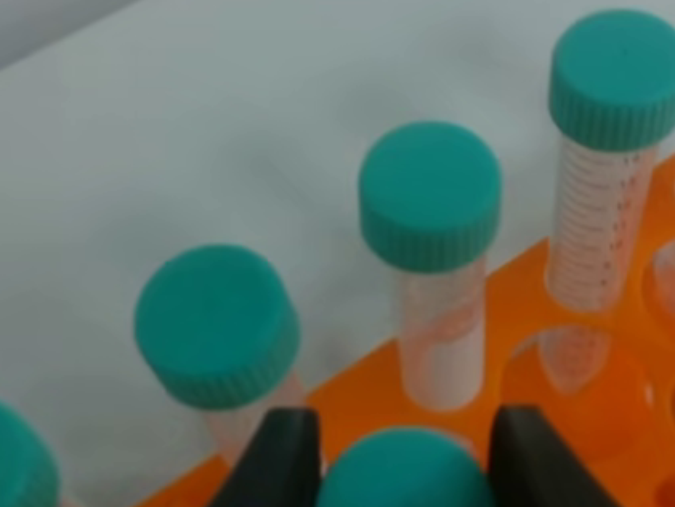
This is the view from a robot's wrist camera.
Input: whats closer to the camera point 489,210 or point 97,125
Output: Point 489,210, it seems.
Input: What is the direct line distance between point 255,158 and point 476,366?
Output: Best guess: 0.141 m.
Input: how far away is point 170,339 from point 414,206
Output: About 0.037 m, straight-line.
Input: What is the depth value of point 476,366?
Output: Looks like 0.176 m.
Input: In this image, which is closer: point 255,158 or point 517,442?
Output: Looks like point 517,442.
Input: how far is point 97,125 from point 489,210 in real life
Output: 0.208 m or so.
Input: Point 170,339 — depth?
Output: I'd estimate 0.130 m.
